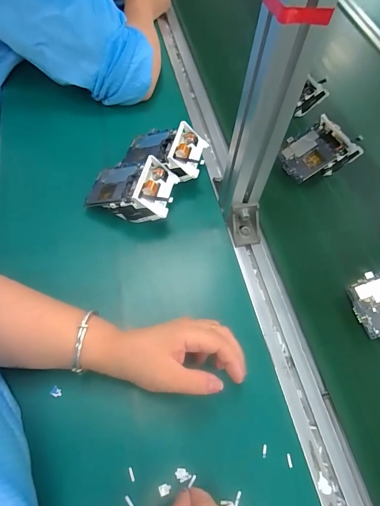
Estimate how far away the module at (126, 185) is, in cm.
43.9
